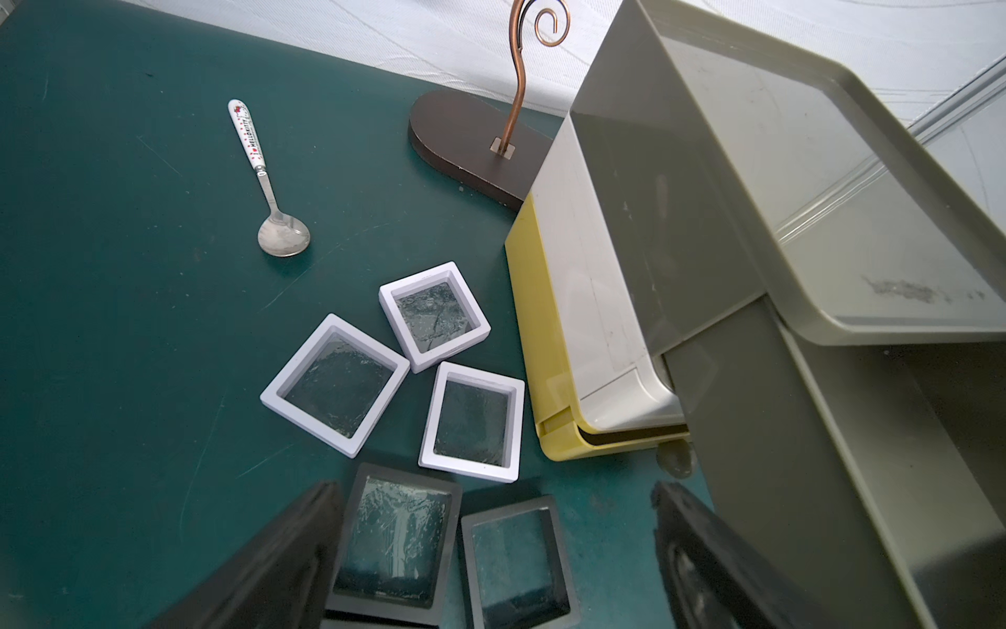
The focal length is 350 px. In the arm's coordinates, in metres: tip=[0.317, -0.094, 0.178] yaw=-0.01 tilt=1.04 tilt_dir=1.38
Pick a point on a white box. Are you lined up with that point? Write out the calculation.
White box: pixel (333, 328)
Spot straight below the gripper: (424, 522)
Gap right in the image ≈ -0.079 m
Gap up in the image ≈ 0.114 m
Image right, in the arm's axes = (cos(yaw), sin(yaw)) = (cos(-0.01), sin(-0.01)) = (1.000, -0.010)
Image up, in the arm's axes = (-sin(yaw), cos(yaw)) = (0.010, 1.000)
Move = gap right × image right + gap up × image up = -0.079 × (1.000, -0.010) + 0.114 × (0.010, 1.000) = (-0.078, 0.115) m
Target = tip + move = (0.317, -0.094) + (-0.078, 0.115) = (0.239, 0.021) m
Length of the move = √((-0.078)² + 0.115²) = 0.139 m
Lined up (within 0.02 m)? 0.139 ≥ 0.02, so no
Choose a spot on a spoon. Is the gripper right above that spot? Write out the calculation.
Spoon: pixel (284, 237)
Spot straight below the gripper: (424, 522)
Gap right in the image ≈ -0.130 m
Gap up in the image ≈ 0.182 m
Image right, in the arm's axes = (cos(yaw), sin(yaw)) = (cos(-0.01), sin(-0.01)) = (1.000, -0.010)
Image up, in the arm's axes = (-sin(yaw), cos(yaw)) = (0.010, 1.000)
Move = gap right × image right + gap up × image up = -0.130 × (1.000, -0.010) + 0.182 × (0.010, 1.000) = (-0.128, 0.183) m
Target = tip + move = (0.317, -0.094) + (-0.128, 0.183) = (0.189, 0.089) m
Length of the move = √((-0.128)² + 0.183²) = 0.223 m
Lined up (within 0.02 m)? 0.223 ≥ 0.02, so no
